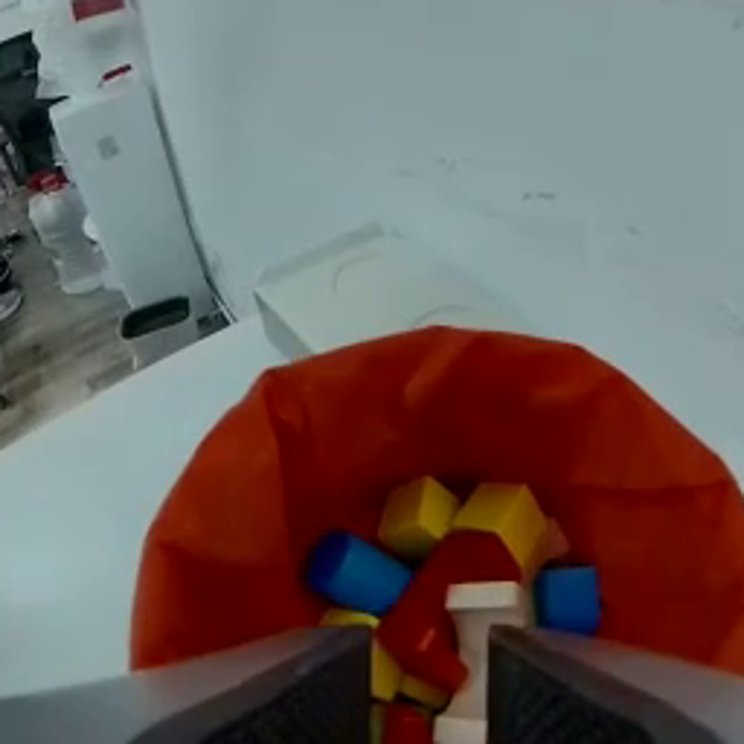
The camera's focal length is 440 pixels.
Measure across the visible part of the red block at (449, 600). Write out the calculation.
True size ≈ 6.6 cm
Edges: (410, 674), (486, 533)
Size in the image = √((486 − 410)² + (674 − 533)²) = 160 px
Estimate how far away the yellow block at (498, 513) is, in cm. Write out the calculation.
True size ≈ 4.0 cm
Edges: (471, 496), (542, 540)
Size in the image = √((542 − 471)² + (540 − 496)²) = 84 px
Depth = focal length × true size ÷ size in the image = 440 × 4.0 ÷ 84 = 21.0 cm
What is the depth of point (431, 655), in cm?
15.6
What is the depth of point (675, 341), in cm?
22.9
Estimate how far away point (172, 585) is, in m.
0.104
